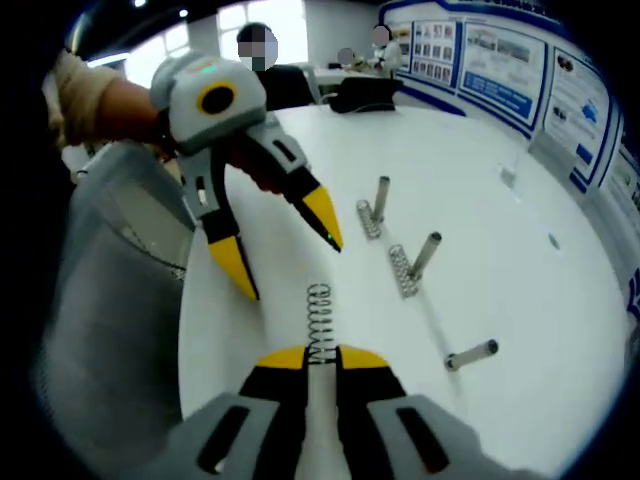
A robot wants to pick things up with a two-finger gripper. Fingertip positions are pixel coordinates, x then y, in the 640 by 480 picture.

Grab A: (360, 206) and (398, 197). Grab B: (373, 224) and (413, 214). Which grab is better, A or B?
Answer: A

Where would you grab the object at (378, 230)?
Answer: [[372, 186], [387, 218]]

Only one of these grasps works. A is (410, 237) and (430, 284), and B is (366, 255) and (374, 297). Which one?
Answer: A

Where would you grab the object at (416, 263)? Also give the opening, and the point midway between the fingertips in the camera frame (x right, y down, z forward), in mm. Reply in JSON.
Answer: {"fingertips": [[397, 267], [442, 245]], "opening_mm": 58, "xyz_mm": [88, 7, 174]}

